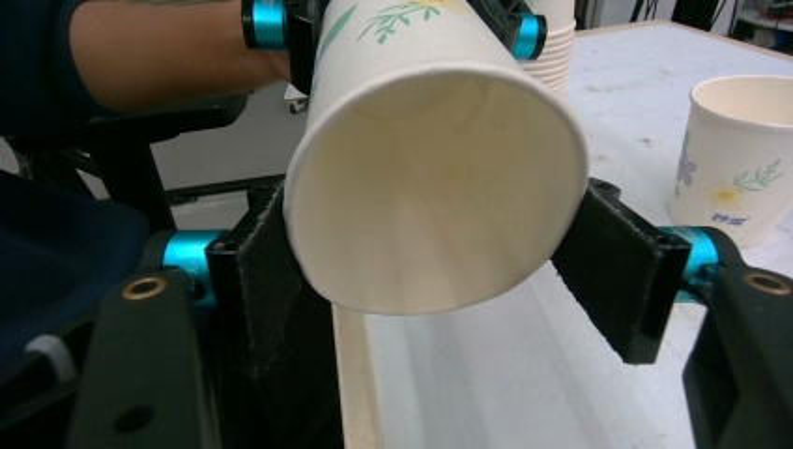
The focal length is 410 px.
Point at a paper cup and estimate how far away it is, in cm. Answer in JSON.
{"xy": [436, 174], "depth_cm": 13.1}
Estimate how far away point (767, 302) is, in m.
0.062
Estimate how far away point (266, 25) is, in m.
0.126
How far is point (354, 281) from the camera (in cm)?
9.9
